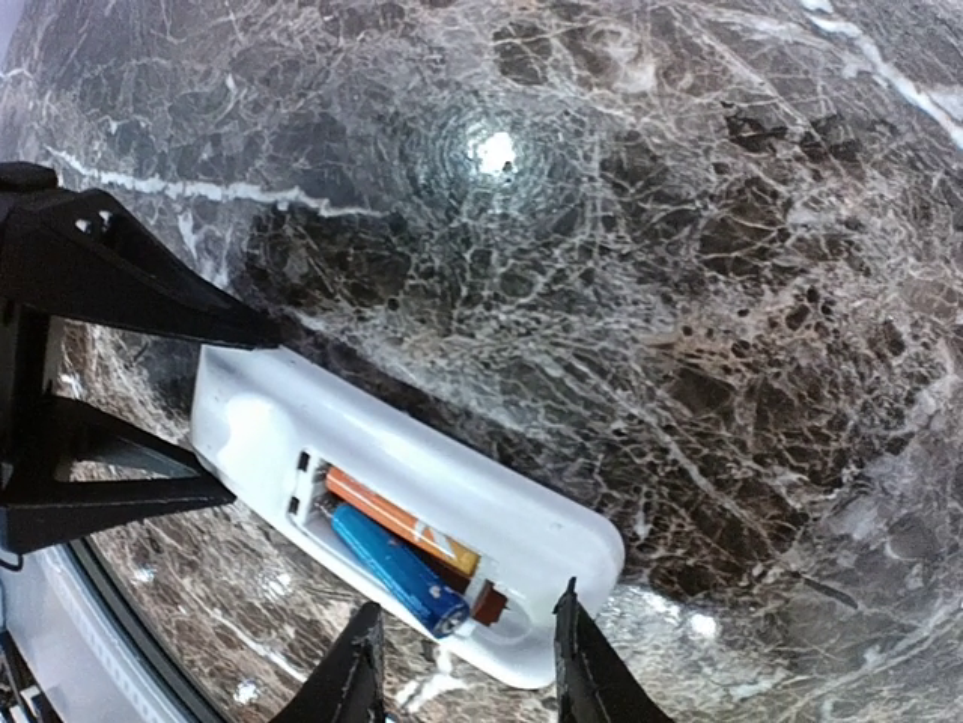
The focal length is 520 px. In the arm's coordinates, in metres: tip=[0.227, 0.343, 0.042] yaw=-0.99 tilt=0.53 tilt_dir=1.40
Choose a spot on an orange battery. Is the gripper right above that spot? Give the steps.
Orange battery: at (402, 523)
Spot straight below the gripper: (490, 597)
Offset right in the picture ≈ -0.022 m
Offset up in the picture ≈ 0.013 m
Picture right, in the arm's axes = (cos(yaw), sin(yaw)) = (cos(-0.99), sin(-0.99)) = (0.549, -0.836)
Picture up, in the arm's axes = (-sin(yaw), cos(yaw)) = (0.836, 0.549)
Move = offset right × picture right + offset up × picture up = -0.022 × (0.549, -0.836) + 0.013 × (0.836, 0.549) = (-0.001, 0.026) m
Goal = tip + move = (0.227, 0.343) + (-0.001, 0.026) = (0.226, 0.369) m
Length of the move = √((-0.001)² + 0.026²) = 0.026 m
Lined up (within 0.02 m)? 0.026 ≥ 0.02, so no
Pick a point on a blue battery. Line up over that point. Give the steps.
Blue battery: at (440, 609)
Spot straight below the gripper: (490, 597)
Offset right in the picture ≈ -0.010 m
Offset up in the picture ≈ -0.003 m
Picture right, in the arm's axes = (cos(yaw), sin(yaw)) = (cos(-0.99), sin(-0.99)) = (0.549, -0.836)
Picture up, in the arm's axes = (-sin(yaw), cos(yaw)) = (0.836, 0.549)
Move = offset right × picture right + offset up × picture up = -0.010 × (0.549, -0.836) + (-0.003) × (0.836, 0.549) = (-0.008, 0.007) m
Goal = tip + move = (0.227, 0.343) + (-0.008, 0.007) = (0.219, 0.350) m
Length of the move = √((-0.008)² + 0.007²) = 0.011 m
Lined up already (within 0.02 m)? 0.011 < 0.02, so yes
